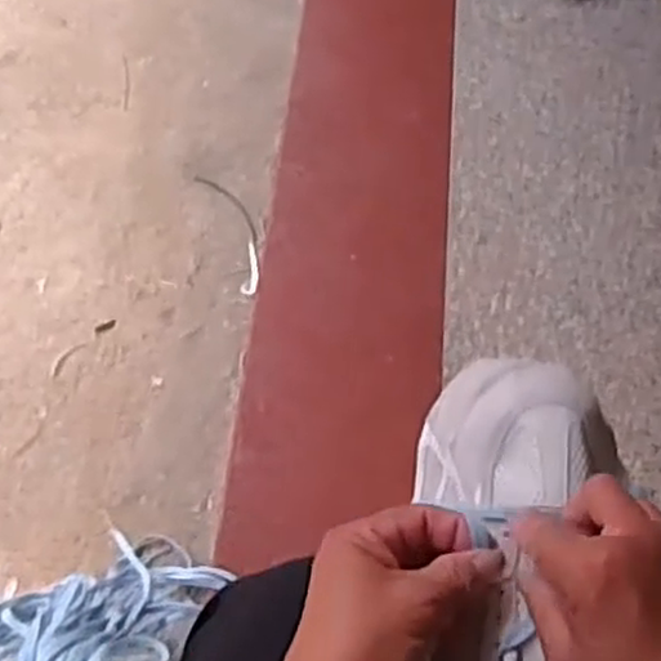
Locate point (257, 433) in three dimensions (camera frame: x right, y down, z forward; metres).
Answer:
(-0.071, 0.105, 0.955)

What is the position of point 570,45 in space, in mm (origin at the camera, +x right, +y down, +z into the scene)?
(331, -393, 1182)

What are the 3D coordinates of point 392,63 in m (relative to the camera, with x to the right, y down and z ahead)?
(0.087, -0.362, 1.197)

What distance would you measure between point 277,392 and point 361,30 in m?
0.55

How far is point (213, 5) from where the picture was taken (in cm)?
127.9

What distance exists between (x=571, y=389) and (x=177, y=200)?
0.77m

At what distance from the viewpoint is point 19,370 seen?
106.4 centimetres

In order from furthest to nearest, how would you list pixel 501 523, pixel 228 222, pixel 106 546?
pixel 228 222
pixel 106 546
pixel 501 523

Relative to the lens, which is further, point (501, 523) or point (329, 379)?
point (329, 379)

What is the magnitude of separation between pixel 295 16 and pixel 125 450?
25.07 inches

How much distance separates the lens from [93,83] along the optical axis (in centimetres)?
125.3

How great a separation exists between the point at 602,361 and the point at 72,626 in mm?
577

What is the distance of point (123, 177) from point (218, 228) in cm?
15.8

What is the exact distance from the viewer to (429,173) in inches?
43.40

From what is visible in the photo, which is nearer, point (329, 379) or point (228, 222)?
point (329, 379)

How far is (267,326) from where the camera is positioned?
39.28 inches

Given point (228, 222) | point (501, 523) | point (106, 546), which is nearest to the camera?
point (501, 523)

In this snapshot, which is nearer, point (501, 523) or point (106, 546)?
point (501, 523)

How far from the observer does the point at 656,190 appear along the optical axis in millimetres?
1070

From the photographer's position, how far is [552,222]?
105.5 cm

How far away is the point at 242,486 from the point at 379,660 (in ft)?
1.90

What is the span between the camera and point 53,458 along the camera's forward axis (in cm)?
100.2

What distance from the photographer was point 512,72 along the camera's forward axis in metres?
1.17
